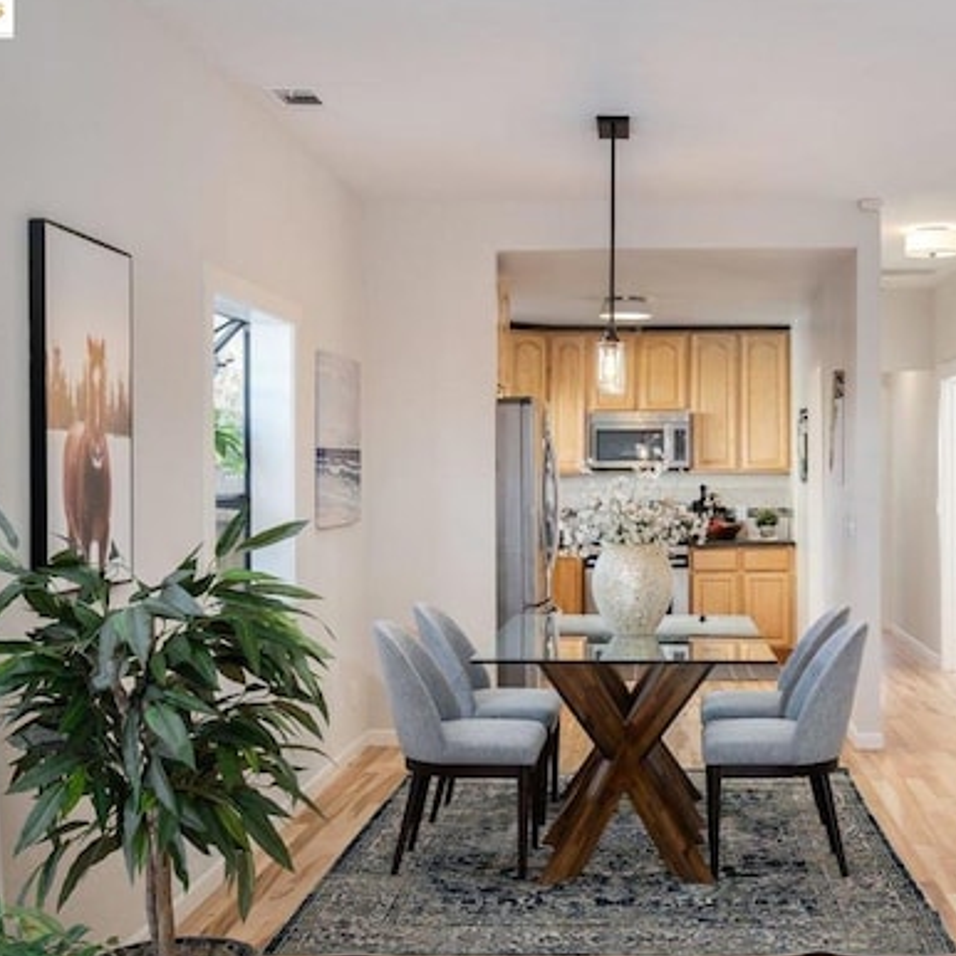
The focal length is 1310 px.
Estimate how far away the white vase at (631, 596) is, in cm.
468.8
